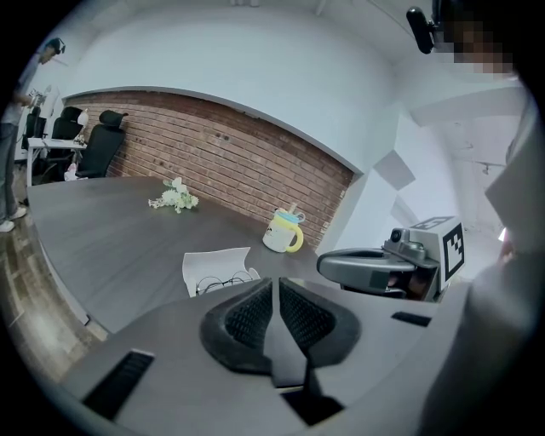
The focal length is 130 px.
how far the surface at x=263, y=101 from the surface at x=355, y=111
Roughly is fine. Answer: The direct distance between the surface at x=263, y=101 and the surface at x=355, y=111 works out to 28 in.
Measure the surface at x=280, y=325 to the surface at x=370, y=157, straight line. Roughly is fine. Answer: The 3D distance between the surface at x=280, y=325 and the surface at x=370, y=157 comes to 47 in.
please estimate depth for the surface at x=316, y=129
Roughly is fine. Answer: The surface at x=316, y=129 lies at roughly 29 in from the camera.
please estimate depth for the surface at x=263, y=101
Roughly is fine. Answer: In camera coordinates, the surface at x=263, y=101 has a depth of 26 in.
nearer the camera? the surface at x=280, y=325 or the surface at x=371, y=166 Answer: Of the surface at x=280, y=325 and the surface at x=371, y=166, the shallower in depth is the surface at x=280, y=325.
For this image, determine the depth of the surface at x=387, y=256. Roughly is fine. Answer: The surface at x=387, y=256 is at a depth of 5 in.
